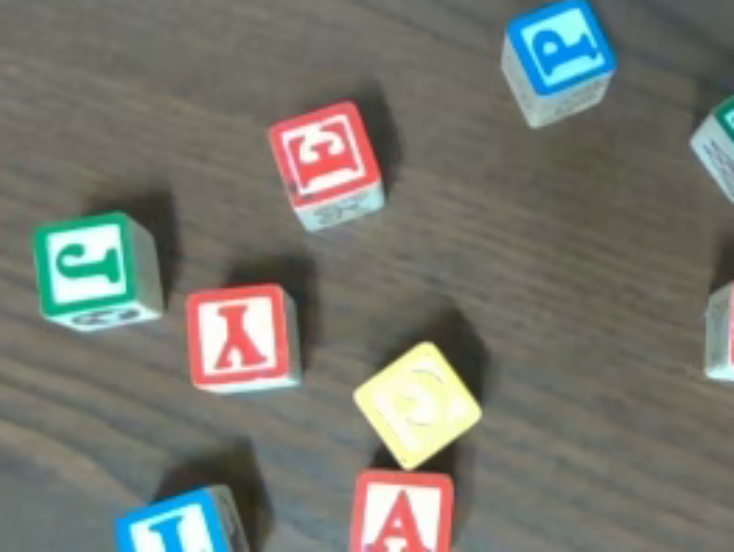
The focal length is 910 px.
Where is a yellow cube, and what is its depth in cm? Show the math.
Location: (418, 404)
Edge pixels: (389, 364), (446, 444)
Apparent size = √((446 − 389)² + (444 − 364)²) = 98 px
Actual size ≈ 3.1 cm
Depth = focal length × actual size ÷ apparent size = 910 × 3.1 ÷ 98 = 28.8 cm
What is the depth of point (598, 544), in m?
0.311
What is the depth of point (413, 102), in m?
0.333
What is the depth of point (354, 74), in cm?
33.3
